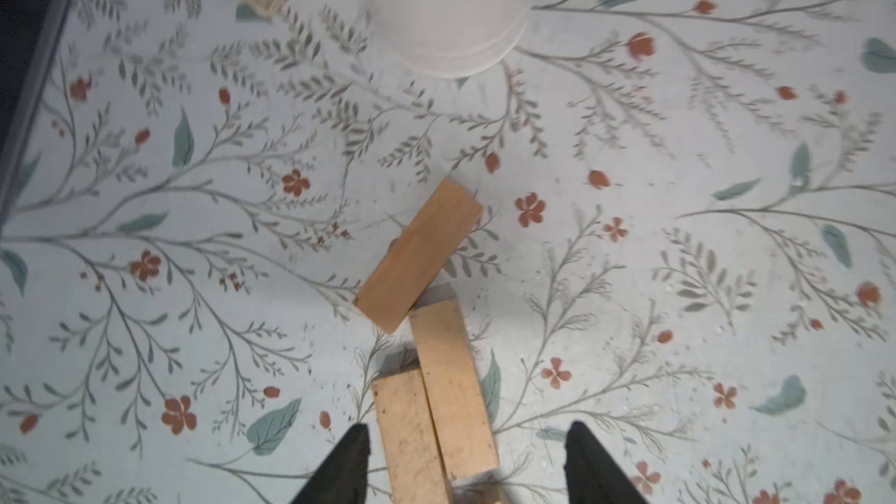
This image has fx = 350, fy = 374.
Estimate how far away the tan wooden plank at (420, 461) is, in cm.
16.2
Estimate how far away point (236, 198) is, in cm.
18.8
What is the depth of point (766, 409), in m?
0.17
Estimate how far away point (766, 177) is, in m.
0.18
